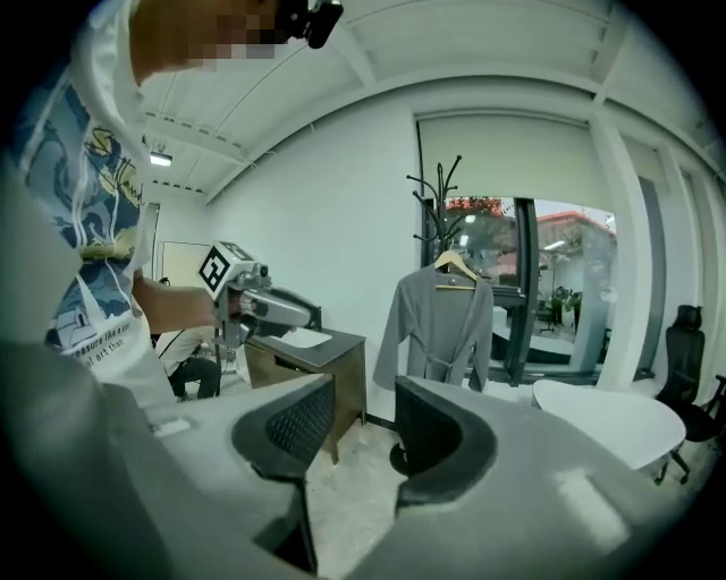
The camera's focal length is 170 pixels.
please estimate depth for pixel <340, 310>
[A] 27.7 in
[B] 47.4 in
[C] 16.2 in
[B] 47.4 in
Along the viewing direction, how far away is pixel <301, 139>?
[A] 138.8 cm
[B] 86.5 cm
[A] 138.8 cm
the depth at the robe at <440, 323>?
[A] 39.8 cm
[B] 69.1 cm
[B] 69.1 cm
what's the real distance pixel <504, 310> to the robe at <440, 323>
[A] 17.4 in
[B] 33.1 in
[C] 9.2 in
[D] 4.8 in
[B] 33.1 in
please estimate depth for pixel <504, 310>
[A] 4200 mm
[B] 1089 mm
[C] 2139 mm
[B] 1089 mm
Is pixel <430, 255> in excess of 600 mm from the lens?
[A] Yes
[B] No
[A] Yes
